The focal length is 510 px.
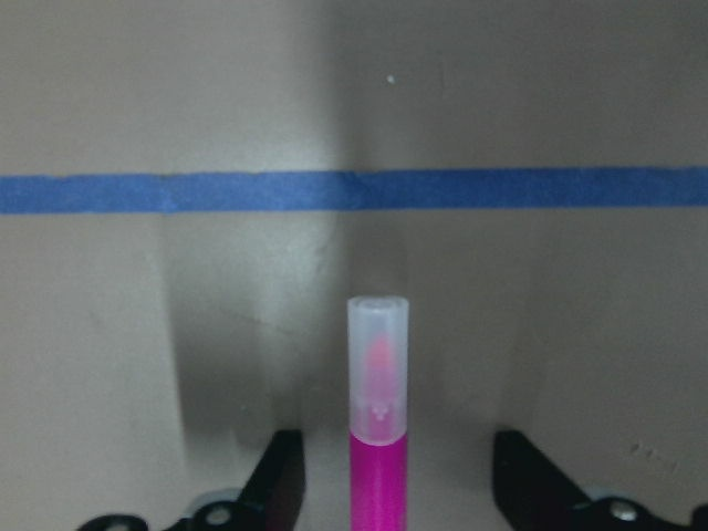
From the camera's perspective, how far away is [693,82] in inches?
4.90

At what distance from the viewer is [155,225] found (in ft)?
0.440

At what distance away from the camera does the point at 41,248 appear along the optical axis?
0.136 metres

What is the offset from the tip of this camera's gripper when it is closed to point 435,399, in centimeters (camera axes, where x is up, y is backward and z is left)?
(2.0, 1.7, -0.9)

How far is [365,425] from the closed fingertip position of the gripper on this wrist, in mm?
31

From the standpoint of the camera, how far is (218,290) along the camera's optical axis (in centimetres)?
13.8

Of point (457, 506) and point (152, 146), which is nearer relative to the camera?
point (152, 146)

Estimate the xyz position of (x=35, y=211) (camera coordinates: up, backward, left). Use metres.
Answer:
(0.015, -0.134, 0.084)

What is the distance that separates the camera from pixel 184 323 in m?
0.140

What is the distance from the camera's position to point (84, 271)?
137mm

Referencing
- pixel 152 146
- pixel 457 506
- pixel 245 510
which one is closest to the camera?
pixel 245 510

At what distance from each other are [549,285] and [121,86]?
0.120 meters

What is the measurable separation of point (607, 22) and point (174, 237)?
0.120 m

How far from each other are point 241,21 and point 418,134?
5.0cm

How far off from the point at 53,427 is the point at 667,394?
0.174m

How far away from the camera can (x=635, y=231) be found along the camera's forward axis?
0.435 ft

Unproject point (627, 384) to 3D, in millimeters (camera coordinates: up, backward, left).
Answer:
(-32, -142, -75)

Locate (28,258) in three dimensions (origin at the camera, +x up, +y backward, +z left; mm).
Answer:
(2, -137, 88)

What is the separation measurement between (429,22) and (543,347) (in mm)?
89

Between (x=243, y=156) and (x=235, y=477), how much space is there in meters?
0.092

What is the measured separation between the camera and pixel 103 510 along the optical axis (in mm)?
153

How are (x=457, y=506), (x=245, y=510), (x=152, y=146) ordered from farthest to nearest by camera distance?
1. (x=457, y=506)
2. (x=152, y=146)
3. (x=245, y=510)

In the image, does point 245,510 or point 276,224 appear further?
point 276,224

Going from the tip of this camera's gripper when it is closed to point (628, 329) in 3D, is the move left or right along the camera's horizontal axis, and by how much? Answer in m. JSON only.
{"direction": "right", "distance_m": 0.061}

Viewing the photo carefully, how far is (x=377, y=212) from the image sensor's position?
13.3 cm
